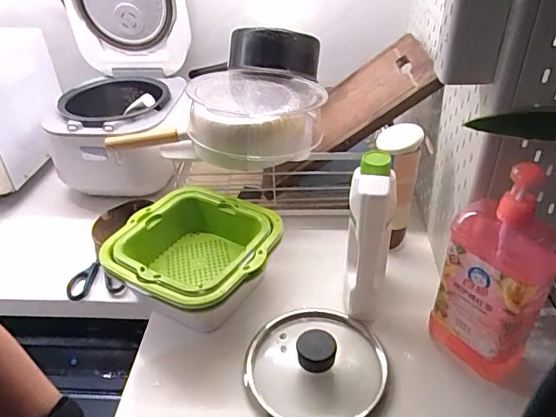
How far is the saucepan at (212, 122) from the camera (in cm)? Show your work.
Opposite edges: (105, 139), (322, 137)
Real size ≈ 38.9 cm
Size in pixels = √((322 - 105)² + (139 - 137)²) = 217 px
Focal length ≈ 460 px
Distance from the camera = focal length · real size / size in pixels = 460 · 38.9 / 217 = 82.5 cm
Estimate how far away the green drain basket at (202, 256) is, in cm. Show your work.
Opposite edges: (129, 218), (259, 272)
Real size ≈ 21.8 cm
Size in pixels = √((259 - 129)² + (272 - 218)²) = 141 px
Distance from the camera = focal length · real size / size in pixels = 460 · 21.8 / 141 = 71.1 cm
